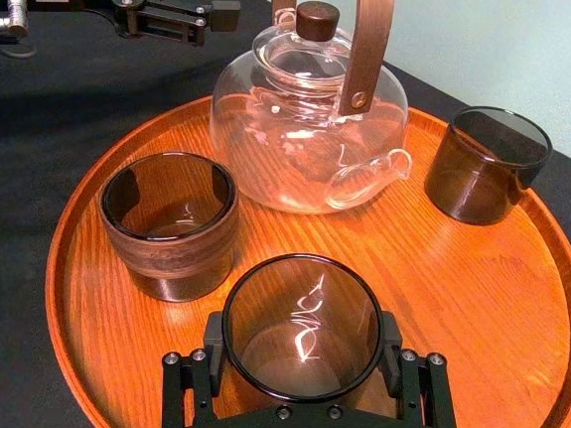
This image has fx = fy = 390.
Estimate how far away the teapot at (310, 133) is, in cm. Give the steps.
Actual size ≈ 13.3 cm
Opposite edges: (310, 1), (310, 213)
Apparent size = 213 - 1 = 212 px
Distance = focal length * actual size / apparent size = 390 * 13.3 / 212 = 24.5 cm
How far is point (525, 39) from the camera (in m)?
0.357
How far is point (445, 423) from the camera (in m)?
0.132
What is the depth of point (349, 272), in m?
0.181
